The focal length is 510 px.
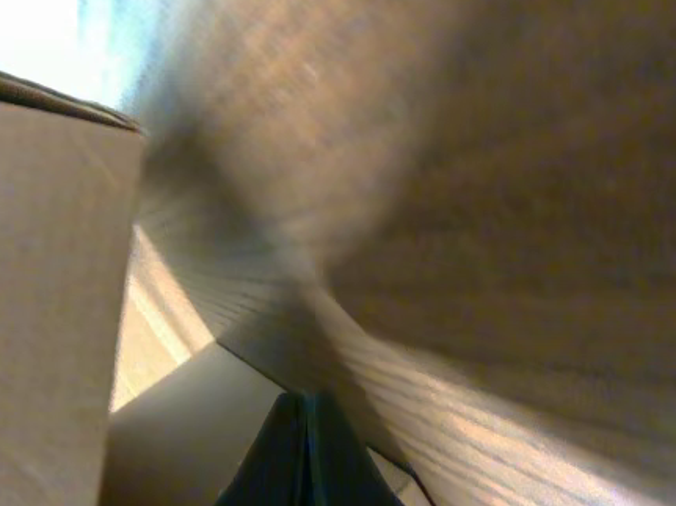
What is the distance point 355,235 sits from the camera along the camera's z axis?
0.266ft

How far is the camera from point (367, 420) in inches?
5.39

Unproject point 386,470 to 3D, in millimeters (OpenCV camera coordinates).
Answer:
(13, 59, 139)

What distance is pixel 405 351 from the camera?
0.300 feet

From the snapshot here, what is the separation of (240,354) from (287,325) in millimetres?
110

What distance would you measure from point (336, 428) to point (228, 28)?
0.06 metres

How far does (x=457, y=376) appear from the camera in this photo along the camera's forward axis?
0.267 ft

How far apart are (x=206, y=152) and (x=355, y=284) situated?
0.05 m

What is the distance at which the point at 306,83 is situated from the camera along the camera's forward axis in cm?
6.6

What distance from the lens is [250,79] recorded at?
0.08 metres

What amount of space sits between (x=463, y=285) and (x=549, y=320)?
0.039ft

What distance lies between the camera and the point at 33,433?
86mm

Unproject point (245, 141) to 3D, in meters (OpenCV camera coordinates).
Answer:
(-0.017, -0.020, 0.092)

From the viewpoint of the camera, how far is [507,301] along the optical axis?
0.198 feet

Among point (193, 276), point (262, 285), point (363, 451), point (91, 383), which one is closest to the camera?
point (363, 451)

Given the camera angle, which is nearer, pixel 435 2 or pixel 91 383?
pixel 435 2

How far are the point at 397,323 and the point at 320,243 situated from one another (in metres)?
0.02

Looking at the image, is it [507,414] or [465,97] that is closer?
[465,97]

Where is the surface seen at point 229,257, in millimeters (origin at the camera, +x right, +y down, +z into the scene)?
(-33, 1, 154)

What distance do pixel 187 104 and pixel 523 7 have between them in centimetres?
8.2

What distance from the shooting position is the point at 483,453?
91 mm

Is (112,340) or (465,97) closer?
(465,97)

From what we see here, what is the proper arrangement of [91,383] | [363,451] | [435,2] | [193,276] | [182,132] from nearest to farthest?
[435,2] < [363,451] < [91,383] < [182,132] < [193,276]
